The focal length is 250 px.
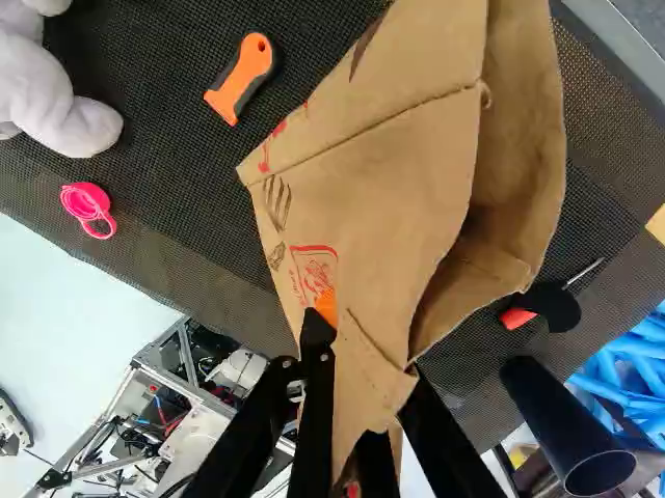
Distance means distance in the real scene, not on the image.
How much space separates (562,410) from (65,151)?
2.349ft

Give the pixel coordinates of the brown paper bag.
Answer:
(384, 198)

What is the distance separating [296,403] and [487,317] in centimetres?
38.0

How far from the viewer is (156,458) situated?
26.36 inches

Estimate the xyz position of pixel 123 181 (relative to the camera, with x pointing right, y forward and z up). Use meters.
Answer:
(-0.311, 0.348, 0.111)

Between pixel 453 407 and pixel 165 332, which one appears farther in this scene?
pixel 165 332

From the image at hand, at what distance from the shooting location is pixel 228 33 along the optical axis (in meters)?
0.286

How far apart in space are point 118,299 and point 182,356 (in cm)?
84.2

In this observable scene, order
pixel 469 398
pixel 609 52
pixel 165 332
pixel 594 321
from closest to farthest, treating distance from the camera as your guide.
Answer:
1. pixel 609 52
2. pixel 594 321
3. pixel 469 398
4. pixel 165 332

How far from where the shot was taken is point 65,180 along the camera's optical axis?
1.149 feet

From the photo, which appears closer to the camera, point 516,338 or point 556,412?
point 556,412

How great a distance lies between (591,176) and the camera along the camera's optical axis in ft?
1.083

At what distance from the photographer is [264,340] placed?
1.435 feet

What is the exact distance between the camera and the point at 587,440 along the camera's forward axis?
279 mm

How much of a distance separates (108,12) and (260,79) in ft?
0.665

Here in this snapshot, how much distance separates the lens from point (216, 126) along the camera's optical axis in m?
0.320

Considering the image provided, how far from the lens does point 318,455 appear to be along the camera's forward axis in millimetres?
85

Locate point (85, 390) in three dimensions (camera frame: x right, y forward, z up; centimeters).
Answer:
(-147.7, 138.4, -76.1)
